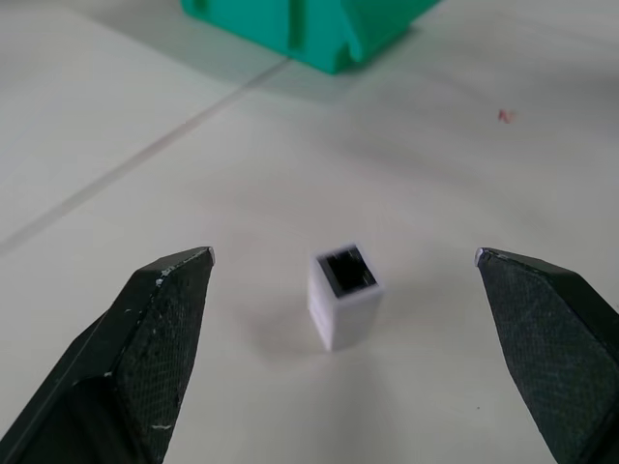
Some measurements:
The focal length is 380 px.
camera depth of the white coupler located at (343, 297) ... 11 cm.
depth at the spot at pixel (28, 250) ... 17 cm.
real distance the white coupler located at (343, 297) to the spot at pixel (28, 250) ... 14 cm.
the spot at pixel (128, 27) observed depth ... 28 cm.
dist the spot at pixel (177, 68) to the spot at pixel (514, 361) ... 25 cm.
the spot at pixel (582, 332) camera range ... 6 cm.
the spot at pixel (177, 68) camera range ... 25 cm.
the spot at pixel (514, 361) camera distance ... 8 cm.
